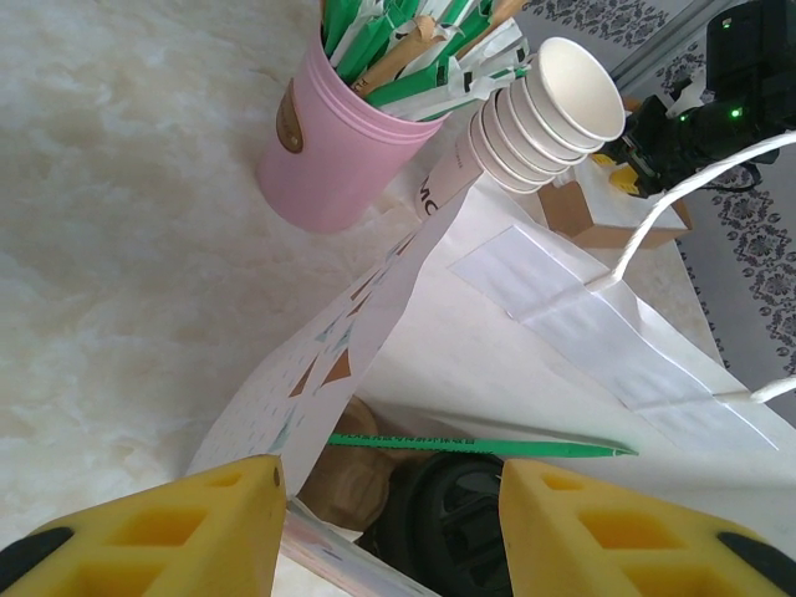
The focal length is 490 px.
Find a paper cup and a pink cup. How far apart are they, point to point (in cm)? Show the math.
Paper cup: pixel (573, 92), depth ≈ 36.1 cm
Pink cup: pixel (336, 149), depth ≈ 33.7 cm
Offset across the image ≈ 18.1 cm
Depth offset = 36.1 − 33.7 = 2.4 cm
Total distance = √(offset across the image² + depth offset²) = √(18.1² + 2.4²) = 18.3 cm
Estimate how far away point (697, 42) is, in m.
0.744
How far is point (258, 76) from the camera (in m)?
0.462
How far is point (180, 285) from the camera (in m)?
0.364
